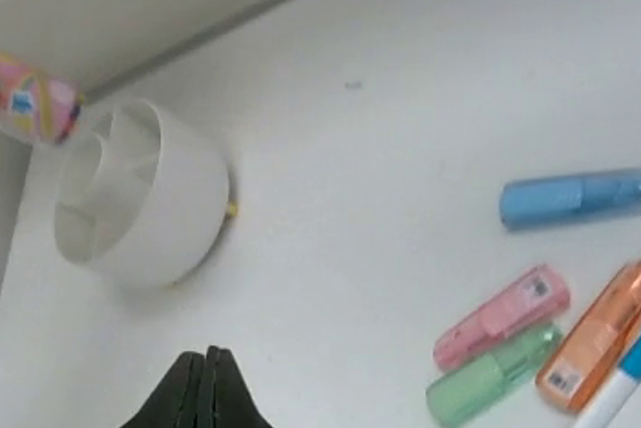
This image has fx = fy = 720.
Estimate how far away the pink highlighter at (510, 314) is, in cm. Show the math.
Real size ≈ 8.5 cm
Endpoints: (437, 363), (561, 280)
Apparent size = sqrt((561 - 437)^2 + (363 - 280)^2) = 149 px
Depth = focal length * real size / apparent size = 720 * 8.5 / 149 = 41.1 cm
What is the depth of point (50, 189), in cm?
87.1
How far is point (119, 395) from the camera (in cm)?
65.0
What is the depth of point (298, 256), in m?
0.549
